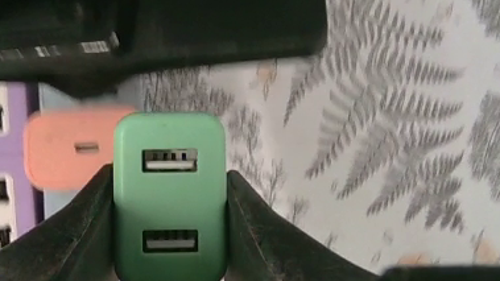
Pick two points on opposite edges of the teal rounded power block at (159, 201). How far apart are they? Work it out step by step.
True span: about 2.5 cm
Endpoints: (114, 201), (226, 201)
Span in the image = 226 - 114 = 112 px
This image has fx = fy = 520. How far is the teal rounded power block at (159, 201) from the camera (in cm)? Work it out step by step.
Depth = focal length * true span / span in the image = 520 * 2.5 / 112 = 11.6 cm
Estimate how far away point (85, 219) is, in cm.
10.0
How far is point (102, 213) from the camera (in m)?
0.11
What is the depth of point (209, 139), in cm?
11.5
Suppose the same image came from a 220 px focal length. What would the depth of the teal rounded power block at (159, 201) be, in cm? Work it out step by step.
Depth = focal length * true span / span in the image = 220 * 2.5 / 112 = 4.9 cm
